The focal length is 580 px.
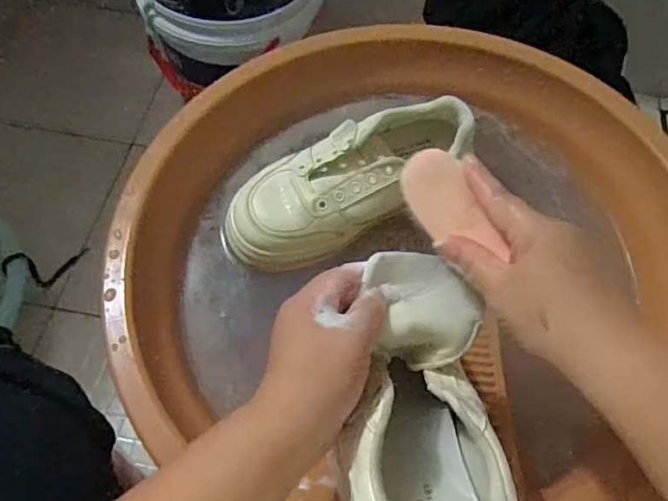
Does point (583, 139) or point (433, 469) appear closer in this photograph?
point (433, 469)

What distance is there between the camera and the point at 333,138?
52.0cm

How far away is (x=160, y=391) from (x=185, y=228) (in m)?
0.154

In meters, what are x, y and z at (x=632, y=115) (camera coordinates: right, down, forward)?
(0.275, -0.124, 0.518)

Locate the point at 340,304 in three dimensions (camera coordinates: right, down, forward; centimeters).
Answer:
(0.4, 3.3, 35.3)

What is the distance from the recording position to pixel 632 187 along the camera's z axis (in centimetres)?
52.4

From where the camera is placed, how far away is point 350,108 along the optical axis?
1.946ft

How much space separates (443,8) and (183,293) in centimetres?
54.3

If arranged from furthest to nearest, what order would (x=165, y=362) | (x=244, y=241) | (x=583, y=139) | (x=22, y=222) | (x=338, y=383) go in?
(x=22, y=222) > (x=583, y=139) > (x=244, y=241) > (x=165, y=362) > (x=338, y=383)

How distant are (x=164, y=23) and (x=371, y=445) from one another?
2.195 ft

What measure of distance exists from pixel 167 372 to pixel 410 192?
9.17 inches

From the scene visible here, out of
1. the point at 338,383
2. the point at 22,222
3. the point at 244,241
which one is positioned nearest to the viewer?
the point at 338,383

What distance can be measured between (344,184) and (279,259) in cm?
8.7

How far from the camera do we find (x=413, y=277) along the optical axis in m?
0.368

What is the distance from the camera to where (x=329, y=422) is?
0.311 m

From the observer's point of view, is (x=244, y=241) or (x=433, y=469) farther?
(x=244, y=241)

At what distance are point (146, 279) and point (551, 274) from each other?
31.8 cm

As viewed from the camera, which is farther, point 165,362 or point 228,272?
point 228,272

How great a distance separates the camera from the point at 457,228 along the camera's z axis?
0.347 m

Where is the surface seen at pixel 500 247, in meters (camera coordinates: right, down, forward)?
(0.098, -0.002, 0.336)

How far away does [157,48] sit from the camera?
888 millimetres

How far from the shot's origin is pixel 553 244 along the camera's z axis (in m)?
0.301

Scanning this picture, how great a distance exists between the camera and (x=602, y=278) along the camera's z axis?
28.6 centimetres
